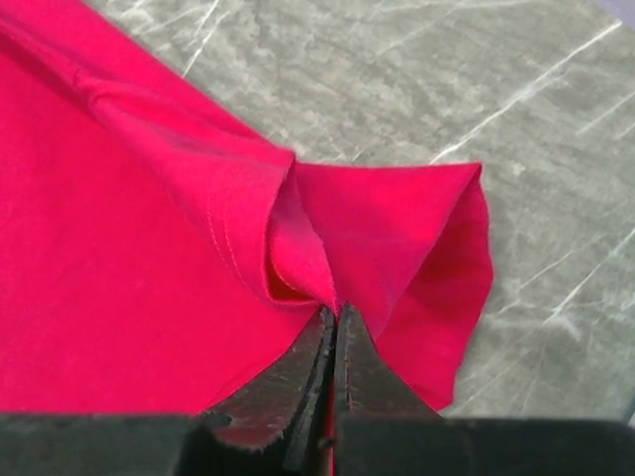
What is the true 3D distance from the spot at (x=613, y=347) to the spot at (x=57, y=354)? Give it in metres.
Best guess: 0.320 m.
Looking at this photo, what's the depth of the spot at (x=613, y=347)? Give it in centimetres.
The camera is 31.3 cm from the spot at (x=613, y=347).
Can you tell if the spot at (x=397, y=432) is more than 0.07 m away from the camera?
No
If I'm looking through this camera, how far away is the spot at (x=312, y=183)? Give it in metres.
It's about 0.322 m away.
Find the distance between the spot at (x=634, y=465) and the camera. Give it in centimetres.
3.1 cm.
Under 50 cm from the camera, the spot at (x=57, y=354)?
Yes
